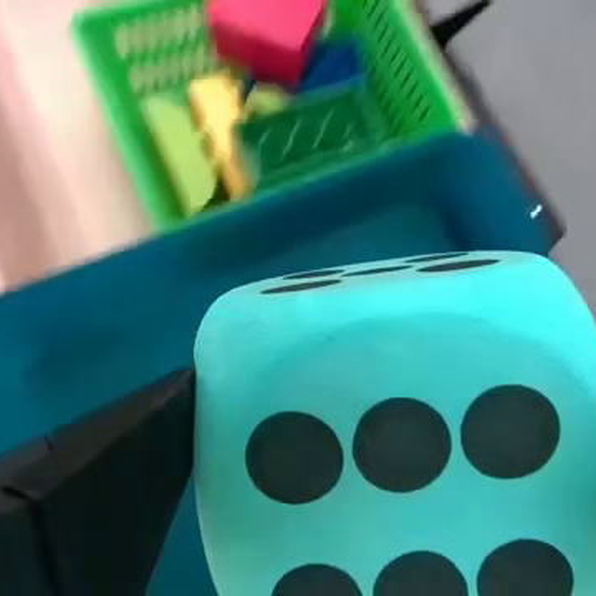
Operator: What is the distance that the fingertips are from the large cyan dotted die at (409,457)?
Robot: about 2.1 cm
